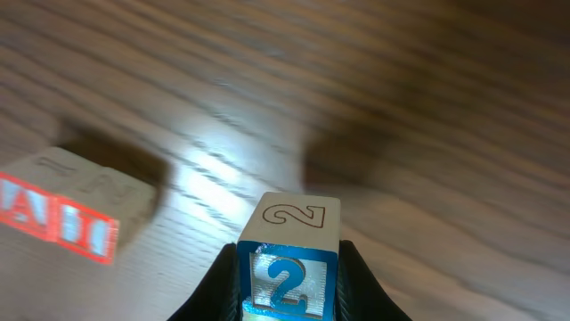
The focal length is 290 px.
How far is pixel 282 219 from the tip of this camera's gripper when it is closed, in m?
0.02

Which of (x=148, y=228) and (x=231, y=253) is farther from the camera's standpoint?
(x=148, y=228)

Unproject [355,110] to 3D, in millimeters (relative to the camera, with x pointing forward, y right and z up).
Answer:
(119, 30, 20)

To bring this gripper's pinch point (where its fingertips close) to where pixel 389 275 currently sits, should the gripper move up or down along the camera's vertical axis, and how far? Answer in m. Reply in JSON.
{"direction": "down", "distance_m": 0.024}

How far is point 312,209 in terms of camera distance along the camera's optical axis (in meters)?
0.10

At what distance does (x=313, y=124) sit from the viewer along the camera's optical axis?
12.4 cm

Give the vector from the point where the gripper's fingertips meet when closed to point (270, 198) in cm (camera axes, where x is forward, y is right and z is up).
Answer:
(0.8, -0.4, 2.1)

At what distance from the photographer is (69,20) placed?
0.12 meters

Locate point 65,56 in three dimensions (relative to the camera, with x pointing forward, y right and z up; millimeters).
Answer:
(131, -99, 47)

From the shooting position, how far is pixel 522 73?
0.10 m

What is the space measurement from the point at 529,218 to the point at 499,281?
0.118 ft

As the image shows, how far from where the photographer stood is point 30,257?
19.0cm

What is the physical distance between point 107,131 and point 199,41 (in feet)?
0.22

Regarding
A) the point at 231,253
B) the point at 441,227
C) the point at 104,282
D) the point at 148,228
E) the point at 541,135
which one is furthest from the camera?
the point at 104,282

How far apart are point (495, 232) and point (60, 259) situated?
24.9 centimetres

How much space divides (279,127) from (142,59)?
0.07 meters

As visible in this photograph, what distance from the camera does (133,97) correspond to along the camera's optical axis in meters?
0.13

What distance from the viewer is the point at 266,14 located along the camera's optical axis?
0.11 metres

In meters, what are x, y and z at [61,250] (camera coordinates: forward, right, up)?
(0.183, -0.141, -0.058)

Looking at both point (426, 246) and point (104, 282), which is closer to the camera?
point (426, 246)

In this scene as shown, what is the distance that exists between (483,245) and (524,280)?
2.8 centimetres

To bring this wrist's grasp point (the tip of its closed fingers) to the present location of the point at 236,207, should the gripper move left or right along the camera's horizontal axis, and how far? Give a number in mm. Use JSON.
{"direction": "left", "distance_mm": 23}

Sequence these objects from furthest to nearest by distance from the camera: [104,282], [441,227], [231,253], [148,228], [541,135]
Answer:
[104,282]
[148,228]
[441,227]
[541,135]
[231,253]

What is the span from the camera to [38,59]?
134 millimetres

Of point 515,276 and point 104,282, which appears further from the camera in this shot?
point 104,282

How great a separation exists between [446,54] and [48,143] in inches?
7.58

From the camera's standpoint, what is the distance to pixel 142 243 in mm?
168
